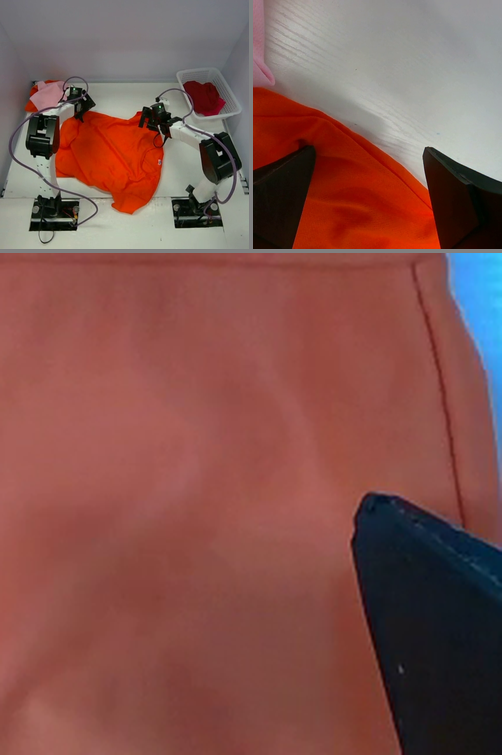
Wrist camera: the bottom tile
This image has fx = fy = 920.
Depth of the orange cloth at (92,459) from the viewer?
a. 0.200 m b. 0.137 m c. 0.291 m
a.
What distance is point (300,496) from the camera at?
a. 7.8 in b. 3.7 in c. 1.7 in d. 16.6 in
a.
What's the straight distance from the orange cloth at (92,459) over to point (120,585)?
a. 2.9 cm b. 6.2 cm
a.
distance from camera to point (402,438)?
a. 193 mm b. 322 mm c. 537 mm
a.
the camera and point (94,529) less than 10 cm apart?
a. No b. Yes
a.
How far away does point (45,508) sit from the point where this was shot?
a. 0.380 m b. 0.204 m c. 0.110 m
b.
